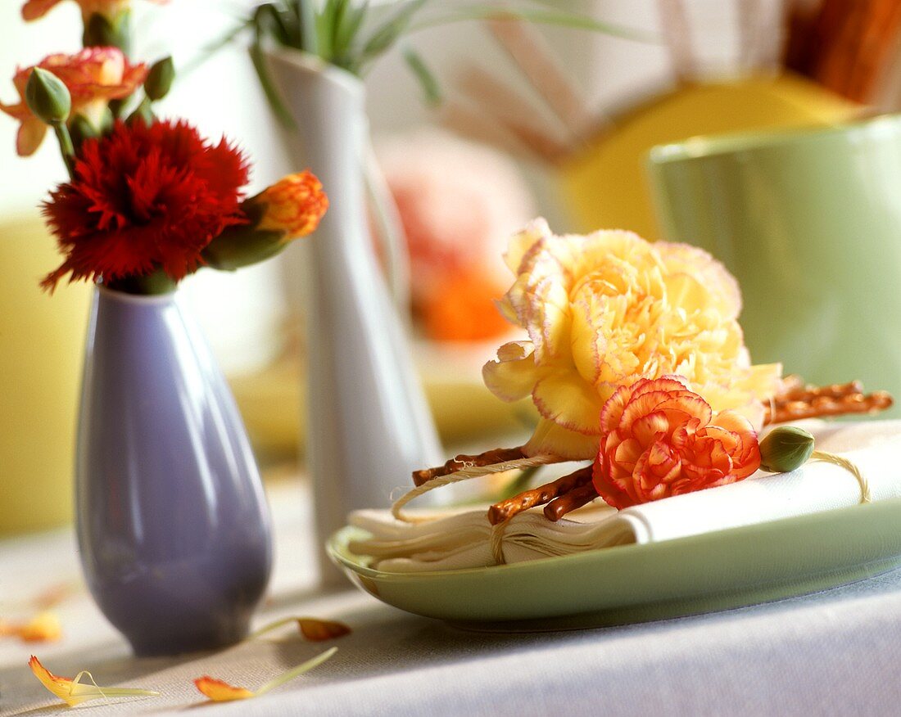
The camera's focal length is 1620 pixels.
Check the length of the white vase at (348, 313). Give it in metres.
0.189 metres
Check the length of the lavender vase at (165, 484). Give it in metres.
0.111 metres
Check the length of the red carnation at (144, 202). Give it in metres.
0.069 metres
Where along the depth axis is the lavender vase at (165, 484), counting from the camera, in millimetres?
501 millimetres
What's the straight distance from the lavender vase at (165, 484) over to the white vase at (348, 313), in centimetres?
12.0 centimetres
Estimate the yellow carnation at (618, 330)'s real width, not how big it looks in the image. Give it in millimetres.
79 millimetres
